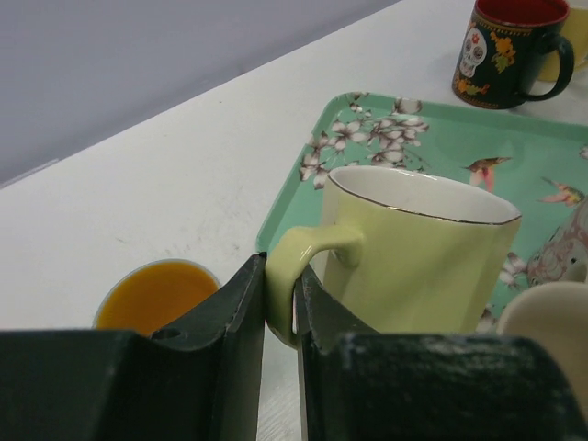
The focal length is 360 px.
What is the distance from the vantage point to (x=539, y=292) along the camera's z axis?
185 mm

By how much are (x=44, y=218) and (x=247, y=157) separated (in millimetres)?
256

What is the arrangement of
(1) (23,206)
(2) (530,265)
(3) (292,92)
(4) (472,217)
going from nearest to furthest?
(4) (472,217), (2) (530,265), (1) (23,206), (3) (292,92)

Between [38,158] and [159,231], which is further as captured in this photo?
[38,158]

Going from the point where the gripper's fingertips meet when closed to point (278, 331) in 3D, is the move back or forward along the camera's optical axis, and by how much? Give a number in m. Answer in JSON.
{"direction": "back", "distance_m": 0.025}

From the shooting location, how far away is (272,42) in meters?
0.604

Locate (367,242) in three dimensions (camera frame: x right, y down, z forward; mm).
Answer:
(29, 7, 138)

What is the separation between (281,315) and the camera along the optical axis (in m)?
0.122

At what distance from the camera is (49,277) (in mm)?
379

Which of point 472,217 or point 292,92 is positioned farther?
point 292,92

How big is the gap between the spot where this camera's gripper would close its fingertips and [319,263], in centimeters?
2.0

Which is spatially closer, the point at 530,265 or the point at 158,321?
the point at 158,321

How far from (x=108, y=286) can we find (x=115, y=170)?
0.177 m

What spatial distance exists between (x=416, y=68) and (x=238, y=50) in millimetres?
283

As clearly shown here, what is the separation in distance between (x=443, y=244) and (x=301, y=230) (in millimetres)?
52

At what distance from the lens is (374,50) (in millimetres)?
602

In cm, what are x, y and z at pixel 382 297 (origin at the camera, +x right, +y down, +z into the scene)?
(3.6, 2.9, 14.3)

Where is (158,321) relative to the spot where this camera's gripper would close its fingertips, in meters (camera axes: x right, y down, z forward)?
(-0.098, 0.057, 0.127)

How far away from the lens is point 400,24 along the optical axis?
65.0 centimetres

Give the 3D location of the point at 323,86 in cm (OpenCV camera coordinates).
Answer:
(4.8, -21.0, 54.9)

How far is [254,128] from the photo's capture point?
1.647 feet

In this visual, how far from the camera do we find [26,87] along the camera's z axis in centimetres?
43.1

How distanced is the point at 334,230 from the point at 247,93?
475mm

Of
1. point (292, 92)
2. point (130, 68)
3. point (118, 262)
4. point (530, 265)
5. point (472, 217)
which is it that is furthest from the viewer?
point (292, 92)

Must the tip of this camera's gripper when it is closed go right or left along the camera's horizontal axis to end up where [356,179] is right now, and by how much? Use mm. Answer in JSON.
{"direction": "right", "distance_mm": 37}

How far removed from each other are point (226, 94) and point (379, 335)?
0.575m

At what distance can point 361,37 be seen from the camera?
63.1cm
